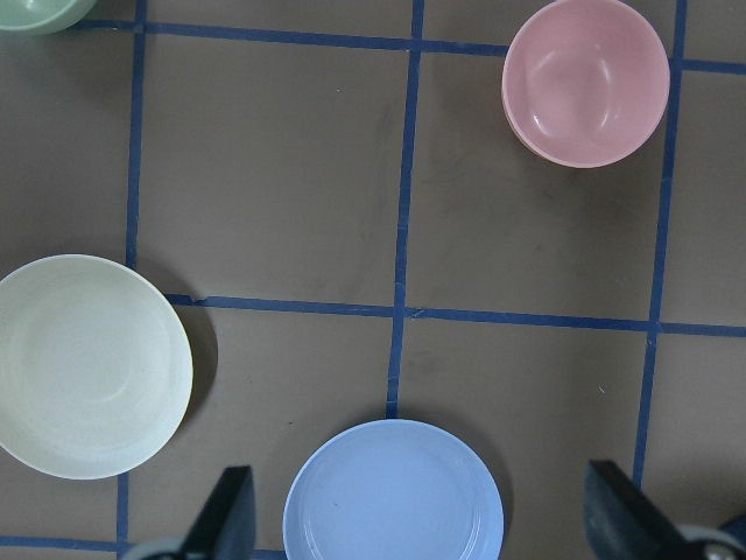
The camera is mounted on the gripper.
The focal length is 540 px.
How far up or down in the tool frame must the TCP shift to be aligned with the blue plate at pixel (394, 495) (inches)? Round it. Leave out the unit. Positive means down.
7

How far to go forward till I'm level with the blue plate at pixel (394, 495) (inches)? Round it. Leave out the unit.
13

